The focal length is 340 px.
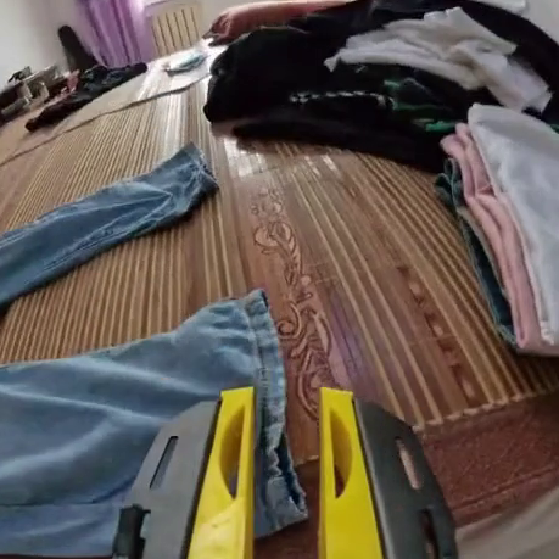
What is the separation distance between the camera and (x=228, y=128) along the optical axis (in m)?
0.619

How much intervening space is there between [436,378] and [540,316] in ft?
0.287

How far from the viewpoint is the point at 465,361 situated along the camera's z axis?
0.228 m

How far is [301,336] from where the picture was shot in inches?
10.63

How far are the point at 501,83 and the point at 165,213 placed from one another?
526 millimetres

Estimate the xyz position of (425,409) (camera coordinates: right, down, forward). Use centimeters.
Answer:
(9.9, 8.5, 20.7)

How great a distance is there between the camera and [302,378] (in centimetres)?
24.4

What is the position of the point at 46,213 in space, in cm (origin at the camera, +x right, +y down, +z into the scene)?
(-44.3, -14.4, 58.0)

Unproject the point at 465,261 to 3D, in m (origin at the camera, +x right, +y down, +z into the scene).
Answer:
(0.176, -0.023, 0.303)

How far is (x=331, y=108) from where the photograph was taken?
1.783 feet

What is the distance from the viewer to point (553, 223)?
237mm

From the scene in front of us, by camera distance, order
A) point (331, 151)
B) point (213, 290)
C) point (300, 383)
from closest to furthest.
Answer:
point (300, 383) < point (213, 290) < point (331, 151)

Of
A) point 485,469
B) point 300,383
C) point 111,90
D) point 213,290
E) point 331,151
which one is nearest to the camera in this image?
point 485,469

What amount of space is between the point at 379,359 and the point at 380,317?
0.039 meters

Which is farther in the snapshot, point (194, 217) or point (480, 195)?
point (194, 217)

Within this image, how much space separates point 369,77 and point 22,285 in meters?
0.653

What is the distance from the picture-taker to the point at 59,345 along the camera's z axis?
358 millimetres

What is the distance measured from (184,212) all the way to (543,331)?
1.418ft

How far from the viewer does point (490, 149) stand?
0.311m

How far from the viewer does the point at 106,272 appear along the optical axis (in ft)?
1.408

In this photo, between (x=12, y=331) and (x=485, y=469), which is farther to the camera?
(x=12, y=331)

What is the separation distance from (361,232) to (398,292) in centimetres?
8.7
